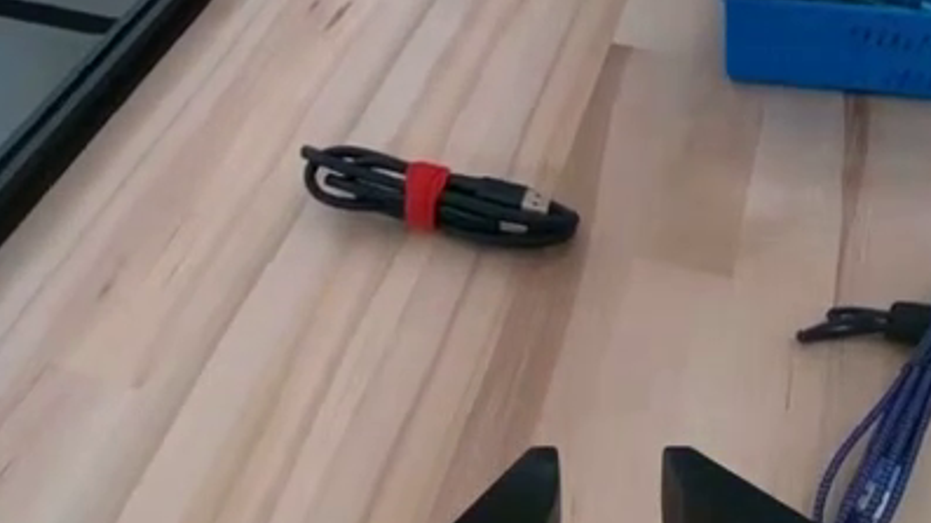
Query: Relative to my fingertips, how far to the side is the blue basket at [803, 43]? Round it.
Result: 12 cm to the right
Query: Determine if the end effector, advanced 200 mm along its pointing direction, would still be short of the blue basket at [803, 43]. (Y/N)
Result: Y
